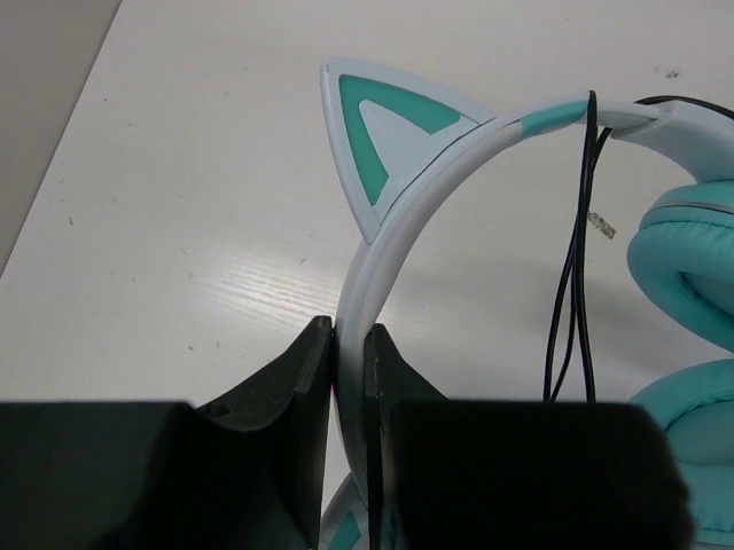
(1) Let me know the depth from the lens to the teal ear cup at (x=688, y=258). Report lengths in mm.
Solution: 155 millimeters, roughly.
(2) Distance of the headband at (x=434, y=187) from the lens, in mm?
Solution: I'd say 123 millimeters.
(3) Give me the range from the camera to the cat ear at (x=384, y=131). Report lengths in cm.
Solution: It's roughly 12.1 centimeters from the lens.
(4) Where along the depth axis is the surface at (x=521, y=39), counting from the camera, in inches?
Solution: Depth: 17.5 inches.
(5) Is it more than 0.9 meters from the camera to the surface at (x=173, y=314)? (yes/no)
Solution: no
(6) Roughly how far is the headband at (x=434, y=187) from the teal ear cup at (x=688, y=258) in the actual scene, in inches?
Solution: Roughly 4.0 inches.
